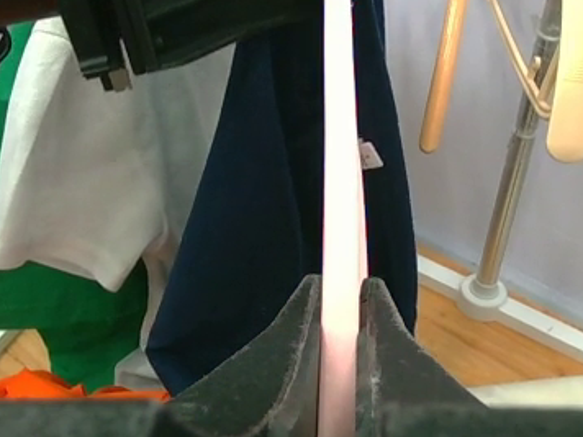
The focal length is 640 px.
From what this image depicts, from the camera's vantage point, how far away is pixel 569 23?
0.344 metres

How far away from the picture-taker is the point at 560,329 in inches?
27.85

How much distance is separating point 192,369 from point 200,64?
232mm

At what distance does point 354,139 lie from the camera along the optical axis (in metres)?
0.138

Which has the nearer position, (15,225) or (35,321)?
(15,225)

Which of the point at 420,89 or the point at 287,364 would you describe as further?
the point at 420,89

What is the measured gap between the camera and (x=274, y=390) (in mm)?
84

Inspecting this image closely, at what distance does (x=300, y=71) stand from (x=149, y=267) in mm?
267

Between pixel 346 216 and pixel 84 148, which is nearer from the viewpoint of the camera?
pixel 346 216

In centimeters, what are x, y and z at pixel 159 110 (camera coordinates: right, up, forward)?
(-8.7, 7.3, 44.0)

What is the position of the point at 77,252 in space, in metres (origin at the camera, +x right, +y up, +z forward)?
(-0.137, -0.022, 0.435)

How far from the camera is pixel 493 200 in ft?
2.581

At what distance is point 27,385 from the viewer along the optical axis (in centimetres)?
44.7

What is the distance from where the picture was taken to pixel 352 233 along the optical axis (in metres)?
0.126

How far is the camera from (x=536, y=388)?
0.638 meters

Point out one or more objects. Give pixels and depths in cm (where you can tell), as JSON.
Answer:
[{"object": "t-shirt", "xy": [256, 216], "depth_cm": 30.6}, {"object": "hanger", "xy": [333, 67]}]

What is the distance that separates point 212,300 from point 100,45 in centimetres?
15.5

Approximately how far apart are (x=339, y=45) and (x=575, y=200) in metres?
0.645
